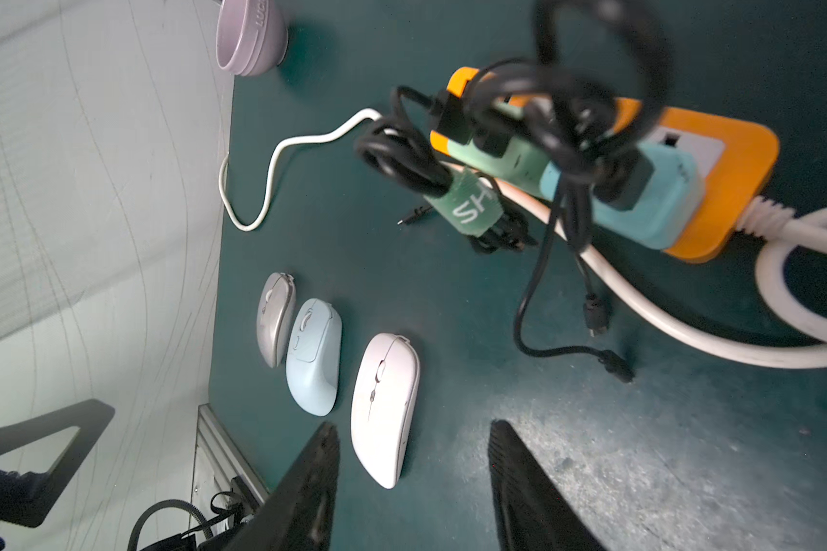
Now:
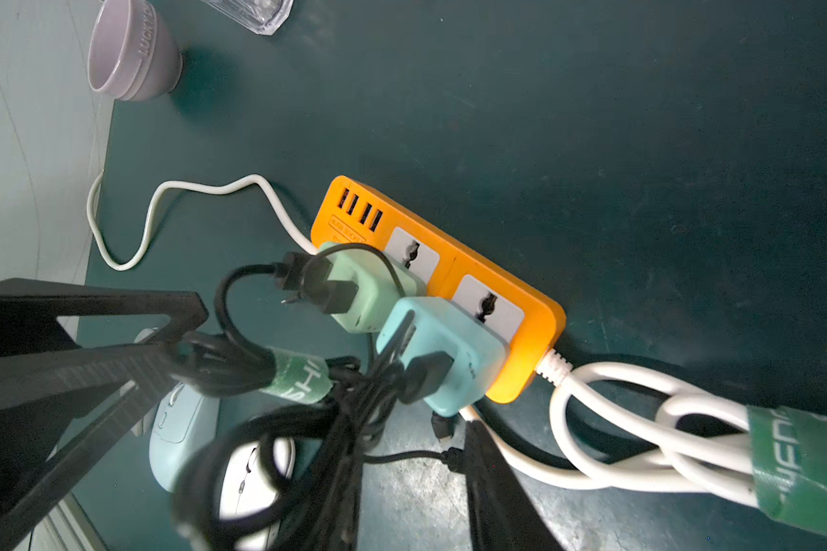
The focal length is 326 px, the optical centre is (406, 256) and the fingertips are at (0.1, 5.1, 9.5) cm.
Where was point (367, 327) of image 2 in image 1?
[525, 172]
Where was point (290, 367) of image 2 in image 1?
[464, 180]
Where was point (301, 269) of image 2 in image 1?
[461, 107]
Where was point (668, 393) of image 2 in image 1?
out of view
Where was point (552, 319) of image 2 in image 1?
[770, 143]
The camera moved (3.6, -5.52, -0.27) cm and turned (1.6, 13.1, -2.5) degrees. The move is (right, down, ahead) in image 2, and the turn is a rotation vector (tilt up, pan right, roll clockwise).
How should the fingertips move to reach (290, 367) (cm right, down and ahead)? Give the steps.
In image 1: (464, 180)
Lens distortion: small
Corrected for the turn = (464, 180) rotated by (-1.6, -13.1, 2.5) degrees = (392, 192)
Disparity in y = 192 - 367 = -175 px
Pixels from centre = 192 - 256 = -64 px
Depth = (focal length * move down - pixels from centre * move ahead) / disparity = (326 * (-5.52) - (-64) * (-0.27)) / (-175) = (-1799.52 - 17.28) / (-175) = -1816.8 / (-175) = 10.4 cm
Right of the camera ≈ -3.7 cm
Down from the camera ≈ 3.3 cm
From the fingertips = (right, down, depth) - fingertips = (-3.7, 3.3, 10.4) - (0.1, 5.1, 9.5) = (-3.8, -1.8, 0.9) cm
Would the fingertips close on that exact spot? no
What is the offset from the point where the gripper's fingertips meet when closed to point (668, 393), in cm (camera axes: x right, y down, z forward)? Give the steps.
In image 1: out of view, so can't triangulate
Depth ≈ 14.1 cm
Right of the camera ≈ 11.3 cm
Down from the camera ≈ 5.6 cm
From the fingertips = (right, down, depth) - fingertips = (11.3, 5.6, 14.1) - (0.1, 5.1, 9.5) = (11.2, 0.5, 4.6) cm
Would the fingertips close on that exact spot? no
